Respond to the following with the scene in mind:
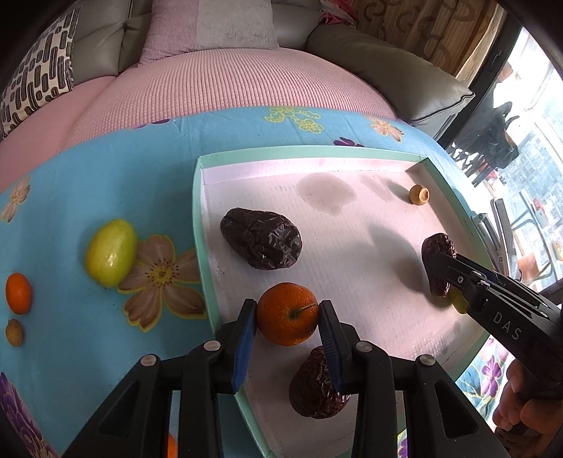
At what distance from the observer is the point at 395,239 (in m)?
0.188

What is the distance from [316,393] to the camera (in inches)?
3.62

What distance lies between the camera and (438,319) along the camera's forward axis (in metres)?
0.159

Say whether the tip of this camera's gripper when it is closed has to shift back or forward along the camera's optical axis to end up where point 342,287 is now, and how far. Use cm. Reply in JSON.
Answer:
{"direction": "forward", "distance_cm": 2.4}

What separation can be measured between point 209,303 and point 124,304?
0.077 m

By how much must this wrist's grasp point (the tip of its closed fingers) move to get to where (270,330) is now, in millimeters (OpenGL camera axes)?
(-8, -8, 22)

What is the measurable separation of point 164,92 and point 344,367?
416 millimetres

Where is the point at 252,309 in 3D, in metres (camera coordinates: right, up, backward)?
(-0.017, -0.032, -0.108)

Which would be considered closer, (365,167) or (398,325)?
(398,325)

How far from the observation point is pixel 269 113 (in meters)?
0.245

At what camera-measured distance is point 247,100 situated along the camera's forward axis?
28.4 cm

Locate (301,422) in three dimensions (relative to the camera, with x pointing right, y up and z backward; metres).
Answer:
(0.010, -0.112, -0.106)

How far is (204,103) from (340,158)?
0.234 metres

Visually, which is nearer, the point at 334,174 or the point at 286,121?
the point at 334,174

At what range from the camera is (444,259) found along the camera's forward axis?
13.7 cm

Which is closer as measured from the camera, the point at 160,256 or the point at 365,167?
the point at 160,256

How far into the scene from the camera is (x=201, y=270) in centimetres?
11.0

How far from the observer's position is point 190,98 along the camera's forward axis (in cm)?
25.5

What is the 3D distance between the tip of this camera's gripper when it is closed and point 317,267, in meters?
0.042

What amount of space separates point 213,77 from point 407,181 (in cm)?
36.1

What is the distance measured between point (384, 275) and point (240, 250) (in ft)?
0.388

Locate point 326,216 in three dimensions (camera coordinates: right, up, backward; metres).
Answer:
(0.035, 0.027, -0.182)

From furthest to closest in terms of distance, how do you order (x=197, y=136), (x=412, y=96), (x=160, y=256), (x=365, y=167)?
(x=412, y=96), (x=365, y=167), (x=197, y=136), (x=160, y=256)

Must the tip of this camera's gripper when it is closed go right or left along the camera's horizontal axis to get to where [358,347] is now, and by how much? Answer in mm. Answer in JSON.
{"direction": "right", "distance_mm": 28}

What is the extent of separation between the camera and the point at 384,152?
0.211 metres

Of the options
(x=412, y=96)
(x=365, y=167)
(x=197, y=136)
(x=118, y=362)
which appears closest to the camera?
(x=118, y=362)

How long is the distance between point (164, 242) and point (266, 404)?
0.442ft
